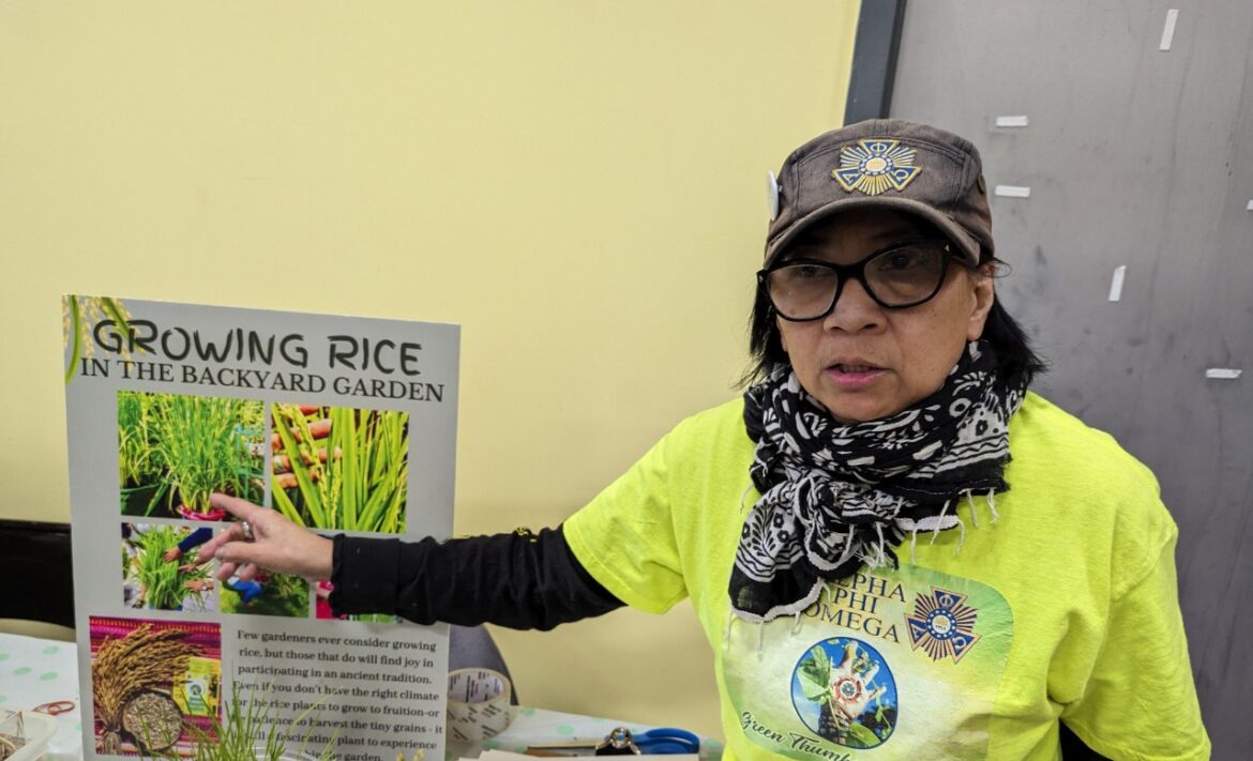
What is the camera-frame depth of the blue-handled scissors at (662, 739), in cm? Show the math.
Opposite edges: (632, 741), (701, 741)
Physical span parallel to the image plane ~ 9.9 cm
Span in the image = 701 - 632 = 69 px
Focal length ~ 790 px
Distance = focal length * physical span / span in the image = 790 * 9.9 / 69 = 113.3 cm
